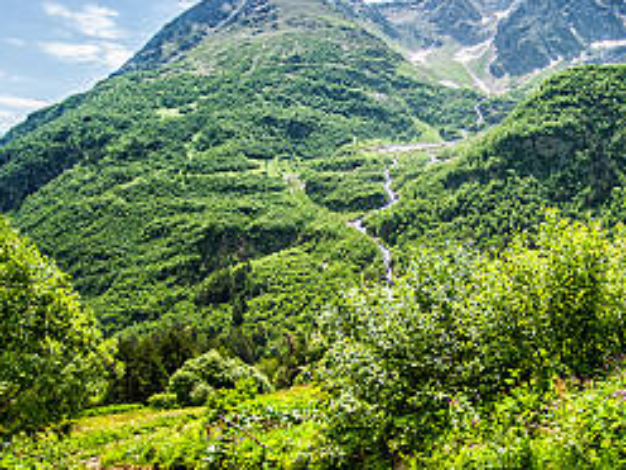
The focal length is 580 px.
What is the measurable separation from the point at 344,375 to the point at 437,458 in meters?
2.88

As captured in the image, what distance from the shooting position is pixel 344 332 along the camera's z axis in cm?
1279

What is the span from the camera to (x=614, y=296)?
11.6 metres

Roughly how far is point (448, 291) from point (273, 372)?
235ft

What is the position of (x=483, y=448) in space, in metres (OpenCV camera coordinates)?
(2.84, 3.48, 8.95)

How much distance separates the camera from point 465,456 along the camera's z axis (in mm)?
9003

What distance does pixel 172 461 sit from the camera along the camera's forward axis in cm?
1569

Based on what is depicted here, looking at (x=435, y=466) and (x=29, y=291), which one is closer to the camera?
(x=435, y=466)

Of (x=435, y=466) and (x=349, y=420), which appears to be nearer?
(x=435, y=466)

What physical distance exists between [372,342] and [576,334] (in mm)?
4458

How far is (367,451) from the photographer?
1097 cm

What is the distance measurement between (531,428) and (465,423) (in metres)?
1.27

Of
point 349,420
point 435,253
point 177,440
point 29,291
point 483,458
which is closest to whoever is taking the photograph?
point 483,458

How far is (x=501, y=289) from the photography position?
12.0m

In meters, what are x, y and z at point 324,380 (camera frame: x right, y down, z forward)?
(0.40, 3.11, 12.27)

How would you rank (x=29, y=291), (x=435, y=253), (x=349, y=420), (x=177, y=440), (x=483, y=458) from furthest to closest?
(x=29, y=291)
(x=177, y=440)
(x=435, y=253)
(x=349, y=420)
(x=483, y=458)

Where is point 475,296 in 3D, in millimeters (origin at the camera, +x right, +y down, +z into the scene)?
(3658, 1378, 12100)

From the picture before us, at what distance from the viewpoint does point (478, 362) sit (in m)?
11.4

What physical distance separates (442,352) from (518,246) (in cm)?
331

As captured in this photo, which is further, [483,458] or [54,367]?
[54,367]

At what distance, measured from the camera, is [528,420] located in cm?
935

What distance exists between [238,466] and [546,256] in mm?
8337

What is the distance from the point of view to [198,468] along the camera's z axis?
14.3 m
